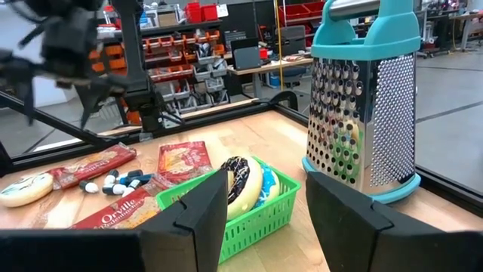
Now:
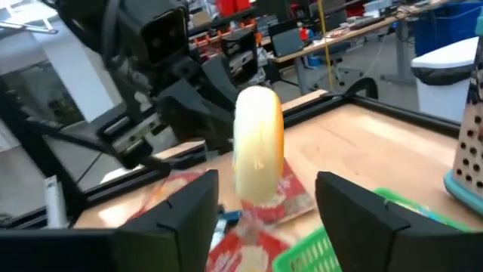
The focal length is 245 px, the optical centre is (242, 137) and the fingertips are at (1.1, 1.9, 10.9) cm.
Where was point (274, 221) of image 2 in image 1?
[178, 181]
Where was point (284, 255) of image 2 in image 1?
[166, 192]
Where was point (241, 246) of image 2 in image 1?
[145, 196]
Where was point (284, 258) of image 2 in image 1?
[165, 193]
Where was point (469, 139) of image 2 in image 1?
[313, 128]
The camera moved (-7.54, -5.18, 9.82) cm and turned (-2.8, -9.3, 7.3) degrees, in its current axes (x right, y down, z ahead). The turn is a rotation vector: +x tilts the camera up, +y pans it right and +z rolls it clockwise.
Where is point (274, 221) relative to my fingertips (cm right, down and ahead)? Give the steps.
Same point in image 1: (178, 181)
Lens distortion: small
Corrected for the turn = (178, 181) rotated by (2.8, 9.3, -7.3) degrees = (224, 173)
Shift in x = 224 - 274 = -50 px
Pixels from centre = 224 - 242 = -18 px
Depth = (focal length * move right - pixels from centre * move ahead) / shift = (245 * (-7.54) - (-18) * 9.82) / (-50) = (-1847.3 - (-176.76)) / (-50) = -1670.54 / (-50) = 33.4 cm
Right of the camera = (x - centre x) * depth / focal length = (274 - 242) * 33.4 / 245 = 4.4 cm
Down from the camera = (y - centre y) * depth / focal length = (221 - 137) * 33.4 / 245 = 11.5 cm
From the fingertips = (right, down, depth) - fingertips = (4.4, 11.5, 33.4) - (1.1, 1.9, 10.9) = (3.3, 9.6, 22.5) cm
Between the fingers? no
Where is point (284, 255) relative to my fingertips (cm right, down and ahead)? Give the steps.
Same point in image 1: (166, 192)
Lens distortion: small
Corrected for the turn = (166, 192) rotated by (2.8, 9.3, -7.3) degrees = (215, 184)
Shift in y = 184 - 255 = -71 px
Pixels from centre = 184 - 137 = 47 px
Depth = (focal length * move down - pixels from centre * move ahead) / shift = (245 * (-5.18) - 47 * 9.82) / (-71) = (-1269.1 - 461.54) / (-71) = -1730.64 / (-71) = 24.4 cm
Right of the camera = (x - centre x) * depth / focal length = (284 - 242) * 24.4 / 245 = 4.2 cm
Down from the camera = (y - centre y) * depth / focal length = (255 - 137) * 24.4 / 245 = 11.8 cm
From the fingertips = (right, down, depth) - fingertips = (4.2, 11.8, 24.4) - (1.1, 1.9, 10.9) = (3.1, 9.9, 13.5) cm
Between the fingers? no
